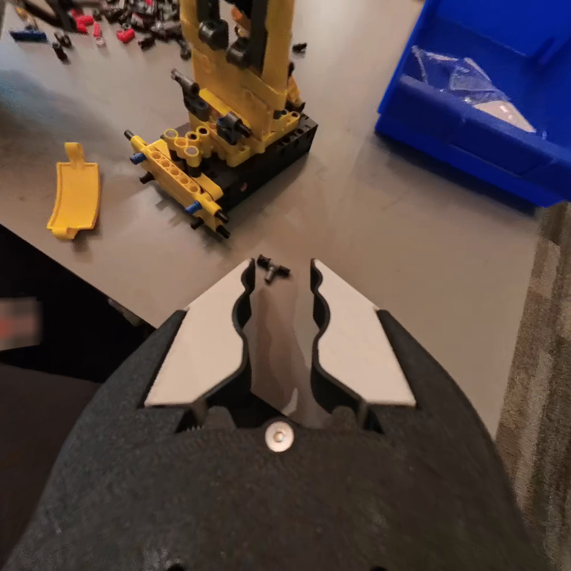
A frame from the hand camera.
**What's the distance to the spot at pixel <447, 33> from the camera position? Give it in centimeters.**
31.6 cm.

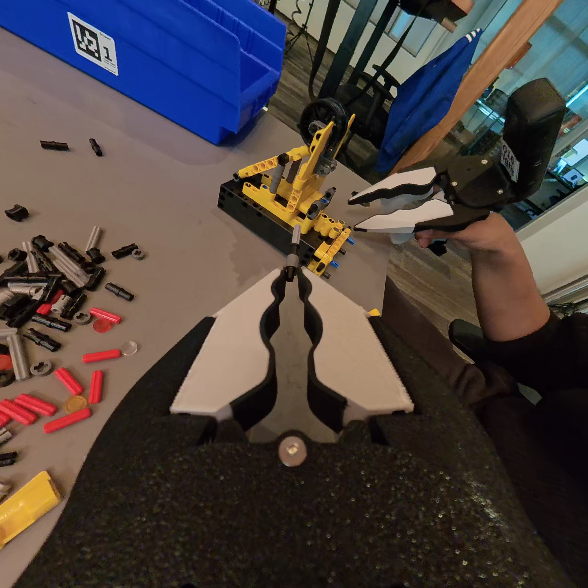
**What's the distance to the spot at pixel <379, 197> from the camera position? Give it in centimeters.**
30.6 cm.

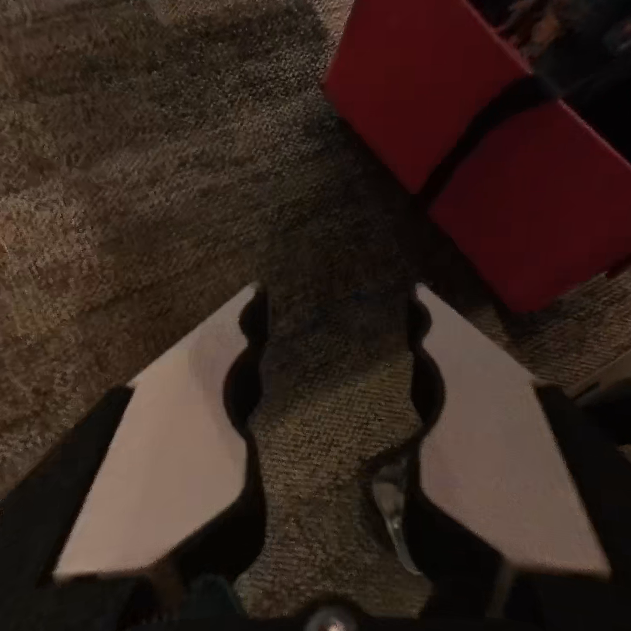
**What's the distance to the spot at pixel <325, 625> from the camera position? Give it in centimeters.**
5.2 cm.

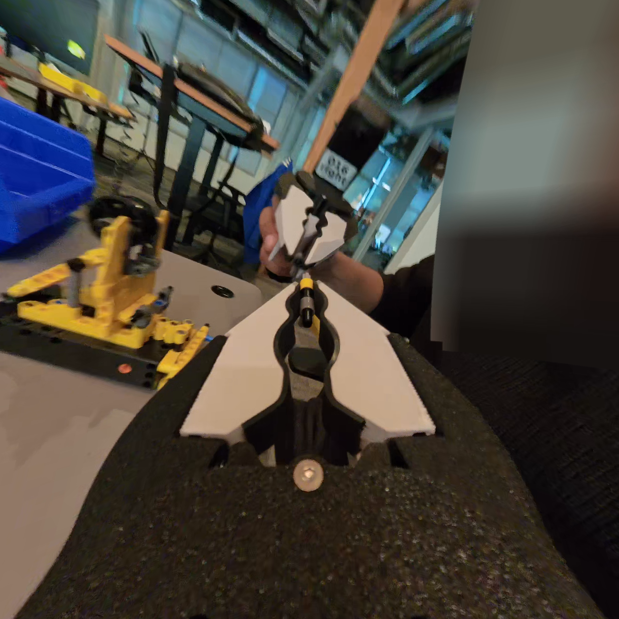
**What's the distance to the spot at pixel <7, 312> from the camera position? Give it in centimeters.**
16.2 cm.

